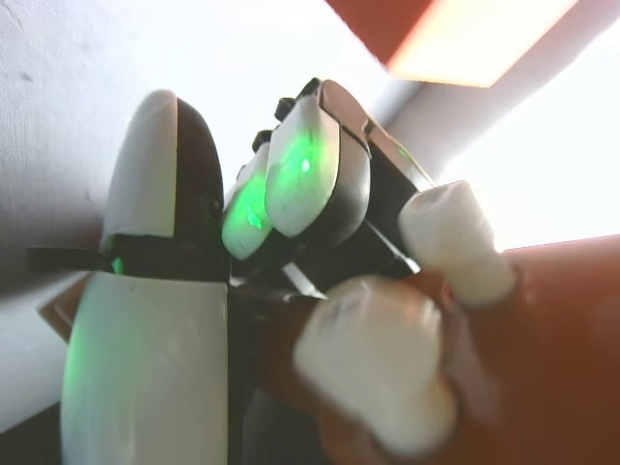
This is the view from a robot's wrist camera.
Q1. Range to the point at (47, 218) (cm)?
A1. roughly 17.9 cm

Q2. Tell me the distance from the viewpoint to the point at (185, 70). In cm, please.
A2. roughly 16.5 cm

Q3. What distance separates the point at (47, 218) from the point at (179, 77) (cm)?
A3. roughly 11.2 cm

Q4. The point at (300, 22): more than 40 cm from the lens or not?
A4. no

